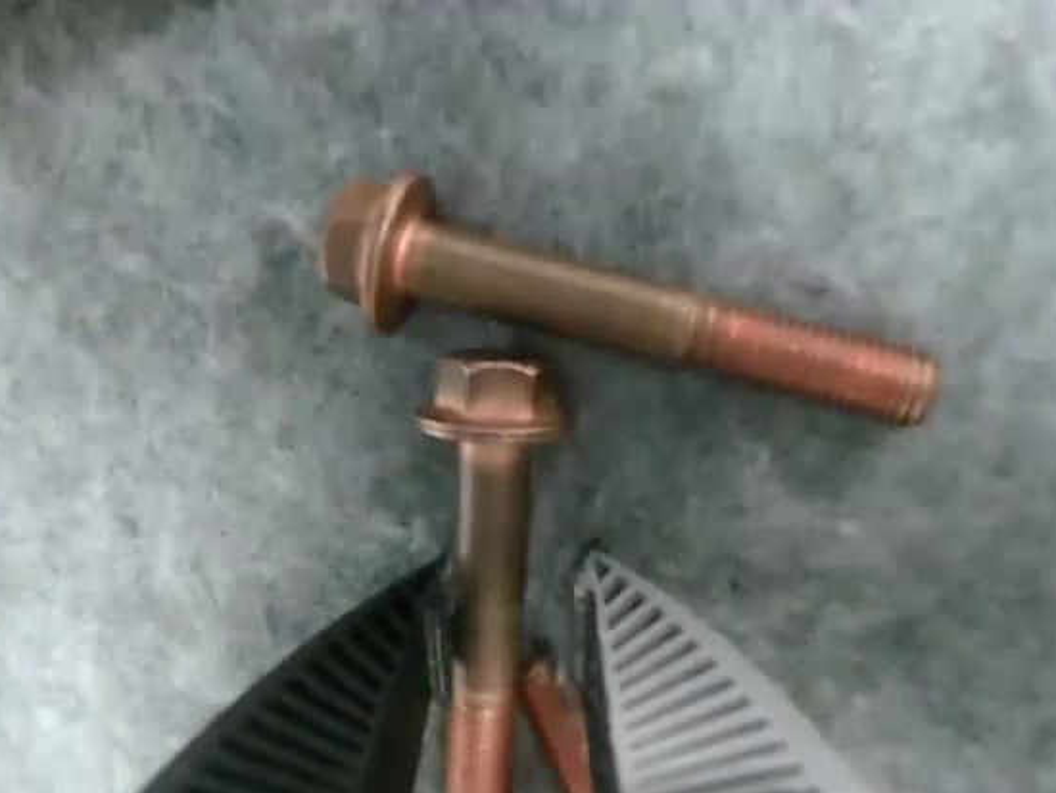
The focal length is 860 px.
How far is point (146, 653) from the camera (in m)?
0.14
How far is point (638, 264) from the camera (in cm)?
10.0
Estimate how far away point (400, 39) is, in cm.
10.2
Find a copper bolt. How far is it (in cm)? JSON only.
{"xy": [388, 254], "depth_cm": 10.0}
